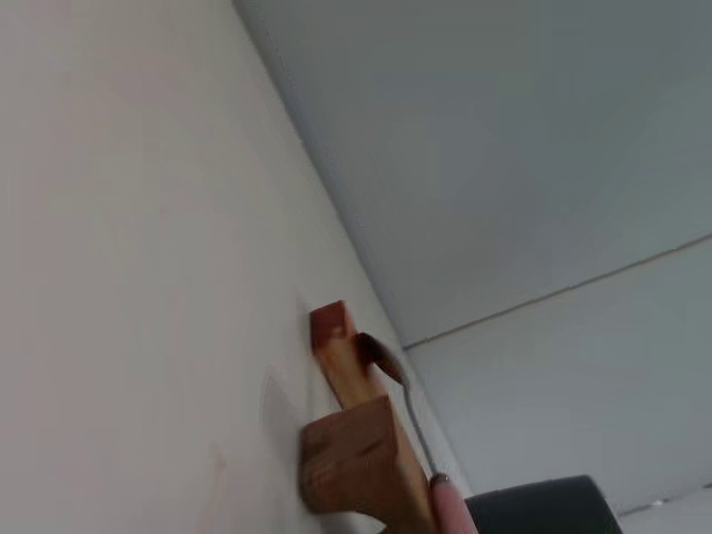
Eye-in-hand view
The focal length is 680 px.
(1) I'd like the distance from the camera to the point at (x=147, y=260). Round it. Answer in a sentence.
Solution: The camera is 7 in from the point at (x=147, y=260).
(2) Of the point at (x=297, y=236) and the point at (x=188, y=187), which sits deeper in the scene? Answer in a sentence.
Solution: The more distant is the point at (x=297, y=236).
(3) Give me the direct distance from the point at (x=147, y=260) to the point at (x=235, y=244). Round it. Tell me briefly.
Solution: Approximately 3 in.
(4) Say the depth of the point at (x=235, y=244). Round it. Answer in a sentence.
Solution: The depth is 10 in.
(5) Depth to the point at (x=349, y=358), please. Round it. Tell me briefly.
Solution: 12 in or so.
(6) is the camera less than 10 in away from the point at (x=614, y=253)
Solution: No
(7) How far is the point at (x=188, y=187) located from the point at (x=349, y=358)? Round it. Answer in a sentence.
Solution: It's about 4 in.
